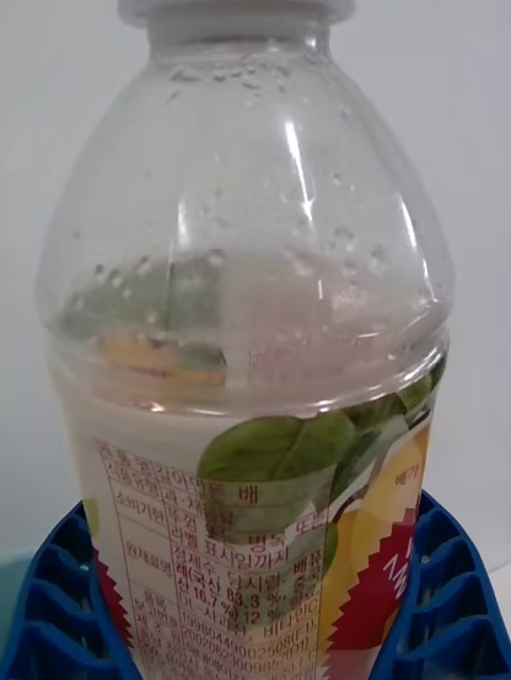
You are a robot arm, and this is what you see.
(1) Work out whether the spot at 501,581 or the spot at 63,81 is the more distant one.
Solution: the spot at 501,581
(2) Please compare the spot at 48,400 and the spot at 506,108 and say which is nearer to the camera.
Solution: the spot at 48,400
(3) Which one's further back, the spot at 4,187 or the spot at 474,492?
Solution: the spot at 474,492
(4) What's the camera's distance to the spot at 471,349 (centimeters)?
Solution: 53.6cm
